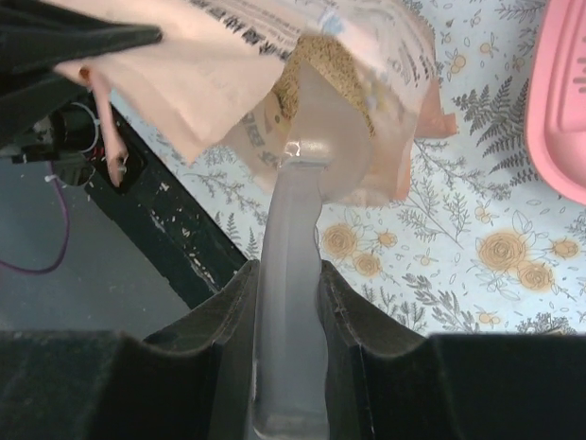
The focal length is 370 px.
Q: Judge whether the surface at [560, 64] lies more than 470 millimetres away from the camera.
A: No
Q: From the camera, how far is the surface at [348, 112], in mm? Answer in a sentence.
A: The distance between the camera and the surface at [348, 112] comes out to 190 millimetres.
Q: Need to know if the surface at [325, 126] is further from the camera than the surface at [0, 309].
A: No
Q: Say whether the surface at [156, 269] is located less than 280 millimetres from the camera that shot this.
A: No
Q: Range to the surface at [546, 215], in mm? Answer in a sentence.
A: From where the picture was taken, the surface at [546, 215] is about 363 millimetres away.
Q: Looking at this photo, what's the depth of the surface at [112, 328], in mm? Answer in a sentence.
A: Measured from the camera, the surface at [112, 328] is 586 millimetres away.
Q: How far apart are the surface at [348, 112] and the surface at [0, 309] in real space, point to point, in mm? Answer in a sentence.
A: A string stretched from the surface at [348, 112] to the surface at [0, 309] would measure 769 millimetres.
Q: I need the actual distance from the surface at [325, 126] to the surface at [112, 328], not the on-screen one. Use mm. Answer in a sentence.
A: The real-world distance between the surface at [325, 126] and the surface at [112, 328] is approximately 548 millimetres.
